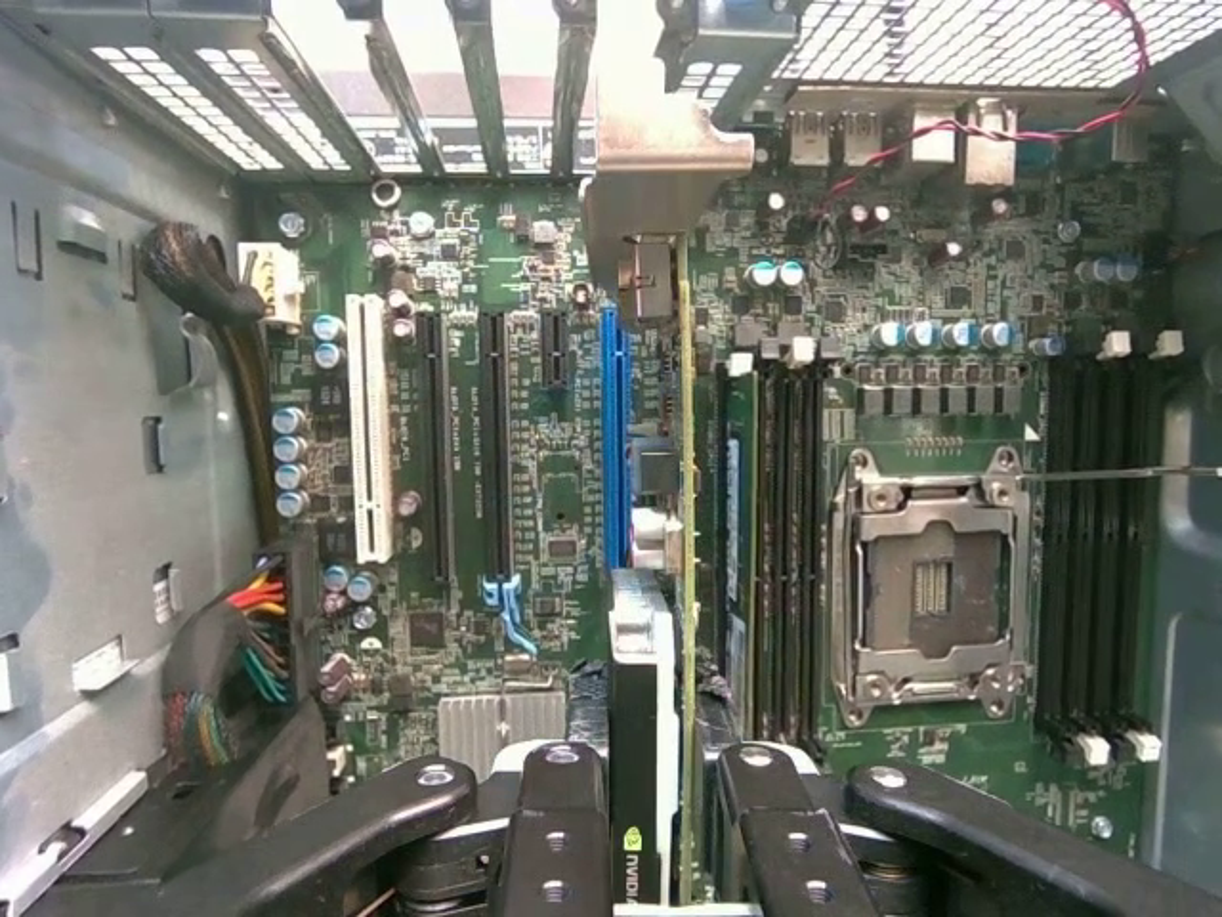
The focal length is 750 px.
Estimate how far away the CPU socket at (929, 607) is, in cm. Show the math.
Real size ≈ 8.4 cm
Opposite edges: (928, 475), (931, 701)
Size in the image = √((931 − 928)² + (701 − 475)²) = 226 px
Distance from the camera = focal length × real size ÷ size in the image = 750 × 8.4 ÷ 226 = 27.9 cm
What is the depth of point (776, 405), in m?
0.262
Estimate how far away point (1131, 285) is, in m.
0.272
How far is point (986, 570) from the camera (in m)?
0.275
